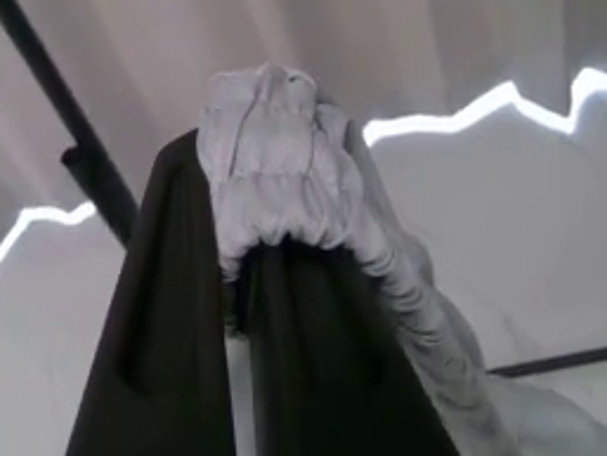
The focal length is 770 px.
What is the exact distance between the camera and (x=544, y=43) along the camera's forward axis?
1.430m

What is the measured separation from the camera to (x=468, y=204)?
4.800ft

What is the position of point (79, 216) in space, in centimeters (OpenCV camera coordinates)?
(-49.1, -2.4, 163.7)

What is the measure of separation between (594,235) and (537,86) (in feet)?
0.996

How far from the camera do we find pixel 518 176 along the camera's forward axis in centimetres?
147.4

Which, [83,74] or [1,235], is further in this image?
[1,235]

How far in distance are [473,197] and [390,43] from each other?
31.5cm

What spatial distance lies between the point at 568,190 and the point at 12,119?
3.365ft

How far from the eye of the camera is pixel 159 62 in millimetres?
1404

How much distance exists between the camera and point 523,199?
1.446 meters

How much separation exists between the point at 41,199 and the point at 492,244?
923mm

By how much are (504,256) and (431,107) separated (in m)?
0.339

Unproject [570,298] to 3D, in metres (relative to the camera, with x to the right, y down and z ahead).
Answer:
(0.411, 0.109, 1.325)

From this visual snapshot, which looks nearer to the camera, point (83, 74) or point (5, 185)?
point (83, 74)

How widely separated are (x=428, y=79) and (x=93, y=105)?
2.105ft

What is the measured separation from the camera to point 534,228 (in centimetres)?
140.9

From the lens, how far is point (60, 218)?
1650 mm

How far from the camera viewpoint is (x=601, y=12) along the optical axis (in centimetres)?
141.2

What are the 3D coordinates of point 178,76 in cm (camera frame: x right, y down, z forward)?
(-23.8, -28.8, 143.7)

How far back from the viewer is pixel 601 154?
4.799 ft
